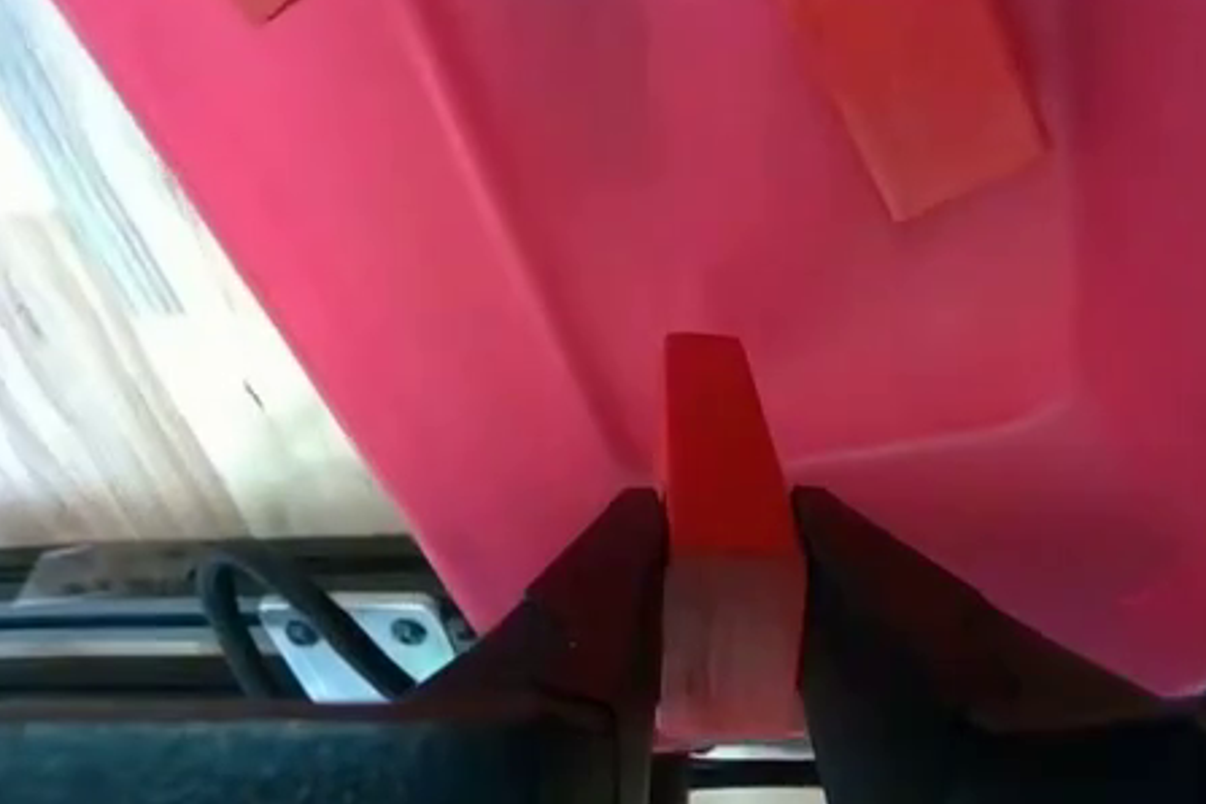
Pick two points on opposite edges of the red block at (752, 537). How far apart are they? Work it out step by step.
Actual size ≈ 1.3 cm
Endpoints: (671, 536), (797, 538)
Apparent size = √((797 - 671)² + (538 - 536)²) = 126 px
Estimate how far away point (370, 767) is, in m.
0.036
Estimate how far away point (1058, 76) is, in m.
0.146
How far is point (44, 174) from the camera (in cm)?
17.7
